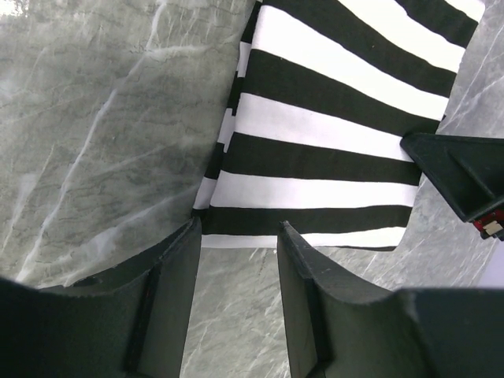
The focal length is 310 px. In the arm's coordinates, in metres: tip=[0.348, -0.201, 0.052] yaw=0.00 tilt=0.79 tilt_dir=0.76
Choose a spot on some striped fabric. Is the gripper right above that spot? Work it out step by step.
Striped fabric: pixel (349, 75)
Going straight down, the gripper lands at: (218, 213)
Gap right in the image ≈ 0.089 m
Gap up in the image ≈ 0.069 m
Image right, in the arm's axes = (cos(yaw), sin(yaw)) = (cos(0.00), sin(0.00)) = (1.000, 0.000)
Image up, in the arm's axes = (-sin(yaw), cos(yaw)) = (0.000, 1.000)
Move = gap right × image right + gap up × image up = 0.089 × (1.000, 0.000) + 0.069 × (0.000, 1.000) = (0.089, 0.069) m
Target = tip + move = (0.348, -0.201) + (0.089, 0.069) = (0.437, -0.132) m
Length of the move = √(0.089² + 0.069²) = 0.113 m
Lined up (within 0.02 m)? 0.113 ≥ 0.02, so no
